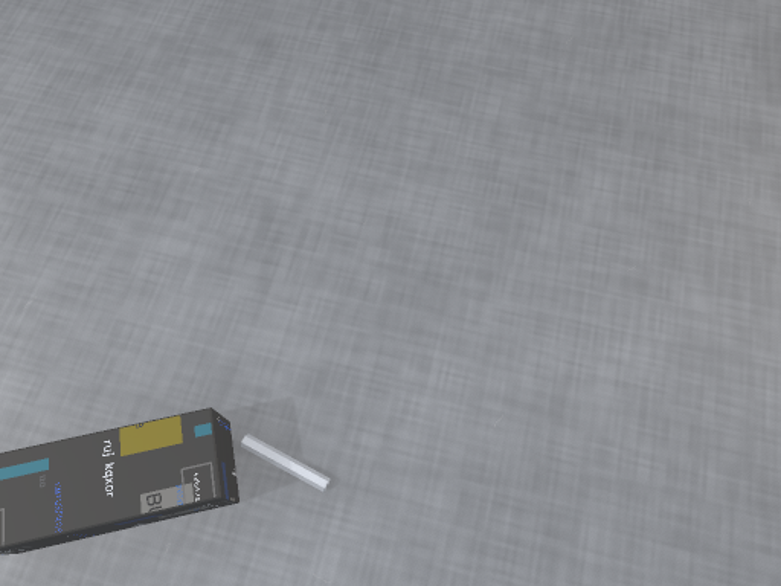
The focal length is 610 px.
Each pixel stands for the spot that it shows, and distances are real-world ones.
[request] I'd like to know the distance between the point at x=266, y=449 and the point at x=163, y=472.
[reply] ~2 in
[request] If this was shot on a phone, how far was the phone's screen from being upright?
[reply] ~68 degrees
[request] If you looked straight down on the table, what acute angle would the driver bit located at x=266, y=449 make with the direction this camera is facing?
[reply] ~63 degrees
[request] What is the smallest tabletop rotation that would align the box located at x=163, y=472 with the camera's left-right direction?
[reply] ~13 degrees
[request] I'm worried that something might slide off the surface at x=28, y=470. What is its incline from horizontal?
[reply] ~0 degrees
